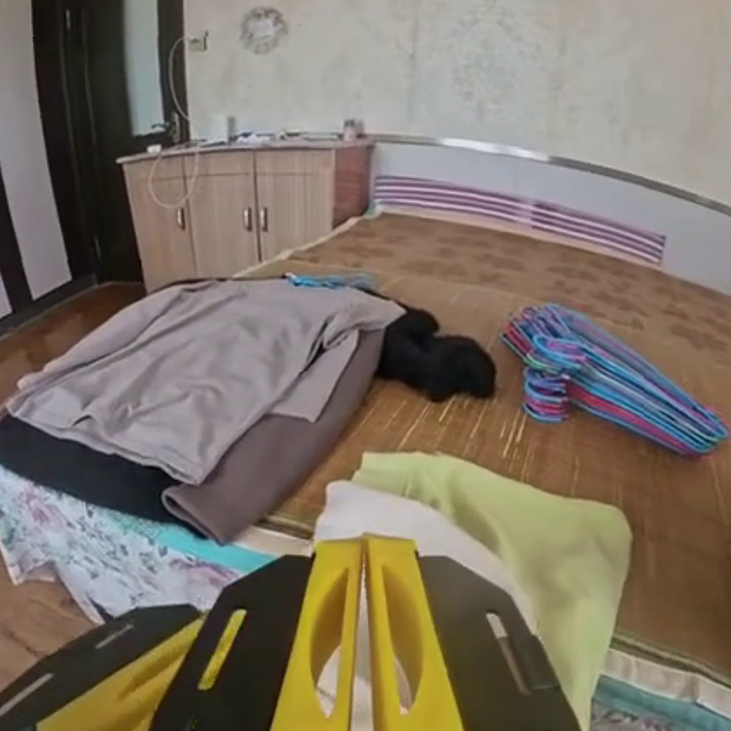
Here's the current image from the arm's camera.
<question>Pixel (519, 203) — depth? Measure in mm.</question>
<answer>Approximately 2370 millimeters.</answer>
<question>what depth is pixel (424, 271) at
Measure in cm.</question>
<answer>Approximately 169.7 centimeters.</answer>
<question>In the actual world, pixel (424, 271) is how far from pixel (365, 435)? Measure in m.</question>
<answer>Approximately 1.024 meters.</answer>
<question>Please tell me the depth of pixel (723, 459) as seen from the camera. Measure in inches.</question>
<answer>Approximately 32.3 inches.</answer>
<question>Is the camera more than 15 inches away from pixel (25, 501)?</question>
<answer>Yes.</answer>
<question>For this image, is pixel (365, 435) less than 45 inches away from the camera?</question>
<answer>Yes.</answer>
